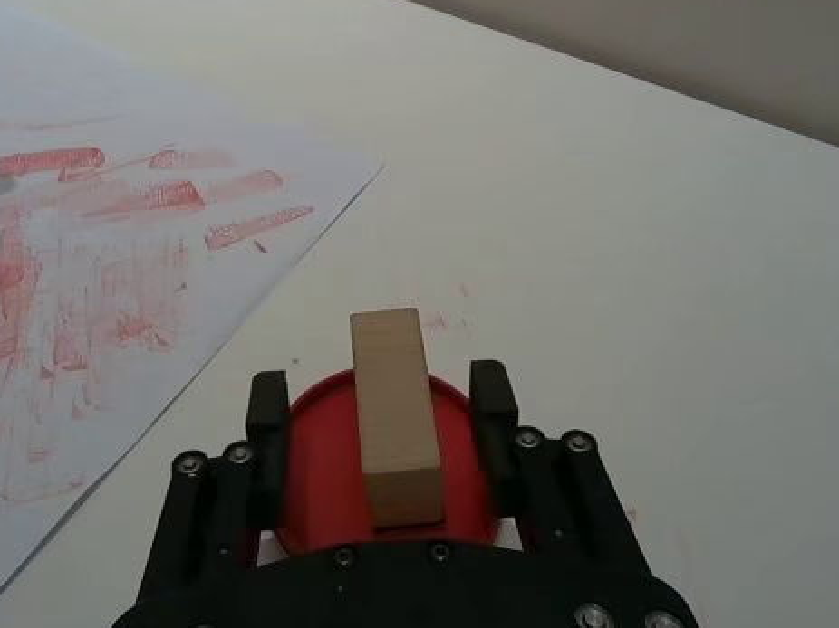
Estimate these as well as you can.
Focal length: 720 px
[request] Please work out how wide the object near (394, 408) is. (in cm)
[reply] 1.6 centimetres
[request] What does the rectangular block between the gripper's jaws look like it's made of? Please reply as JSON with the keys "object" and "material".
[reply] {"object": "rectangular block", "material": "wood"}
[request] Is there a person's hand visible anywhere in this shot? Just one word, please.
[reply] No
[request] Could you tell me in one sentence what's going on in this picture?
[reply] A black gripper is positioned over a light-coloured block resting on a round red object on a white table, with a sheet of paper covered in red smears off to the left.
